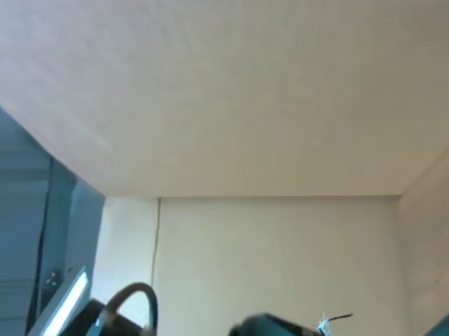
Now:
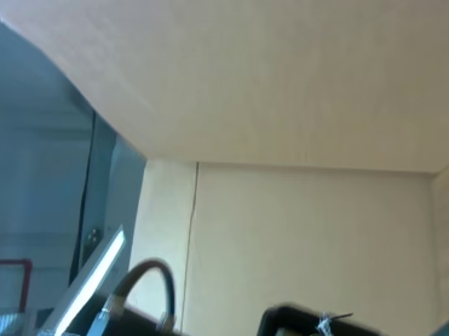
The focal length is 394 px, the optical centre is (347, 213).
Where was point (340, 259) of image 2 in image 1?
[310, 286]
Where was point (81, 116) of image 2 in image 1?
[36, 156]
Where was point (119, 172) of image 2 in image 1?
[79, 210]
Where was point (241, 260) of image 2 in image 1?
[209, 294]
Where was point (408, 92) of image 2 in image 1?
[363, 119]
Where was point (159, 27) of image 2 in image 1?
[110, 68]
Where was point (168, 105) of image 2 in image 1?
[125, 143]
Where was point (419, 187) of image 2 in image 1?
[384, 209]
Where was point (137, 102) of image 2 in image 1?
[92, 141]
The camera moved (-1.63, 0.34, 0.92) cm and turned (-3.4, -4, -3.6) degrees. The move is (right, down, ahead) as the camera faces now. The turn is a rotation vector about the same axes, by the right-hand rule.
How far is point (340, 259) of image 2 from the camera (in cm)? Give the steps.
Match in image 1: (310, 286)
Lens distortion: small
With the camera's turn undone = (310, 286) rotated by (3.4, 4, 3.6) degrees = (334, 260)
Disparity in x = 334 - 340 = -6 px, too small to triangulate
Depth ≈ 105.4 cm
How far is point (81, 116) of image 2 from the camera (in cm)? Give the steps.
Match in image 1: (36, 156)
Lens distortion: small
With the camera's turn undone = (36, 156) rotated by (3.4, 4, 3.6) degrees = (80, 117)
Disparity in x = 80 - 81 = -1 px, too small to triangulate
Depth ≈ 302.4 cm
